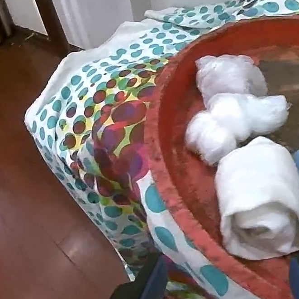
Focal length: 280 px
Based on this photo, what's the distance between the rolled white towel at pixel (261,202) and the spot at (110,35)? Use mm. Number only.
1129
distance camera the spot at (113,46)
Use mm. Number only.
624
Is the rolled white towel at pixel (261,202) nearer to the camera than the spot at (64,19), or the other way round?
rolled white towel at pixel (261,202)
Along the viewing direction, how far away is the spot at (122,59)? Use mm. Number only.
545
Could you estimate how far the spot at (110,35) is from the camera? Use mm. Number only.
1105
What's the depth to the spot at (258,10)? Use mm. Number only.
346
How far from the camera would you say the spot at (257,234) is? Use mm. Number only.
132
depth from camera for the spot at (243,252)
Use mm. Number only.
143
